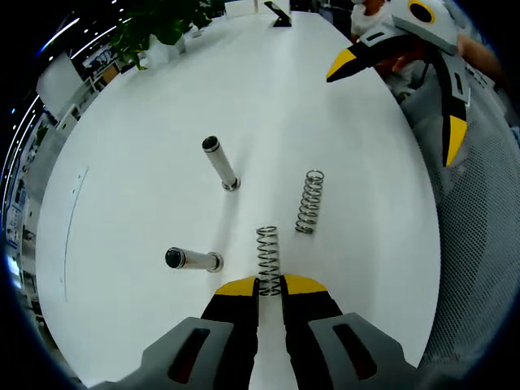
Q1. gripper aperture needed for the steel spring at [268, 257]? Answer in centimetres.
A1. 1.7 cm.

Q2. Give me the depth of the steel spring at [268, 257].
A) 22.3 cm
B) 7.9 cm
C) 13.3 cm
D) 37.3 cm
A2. C

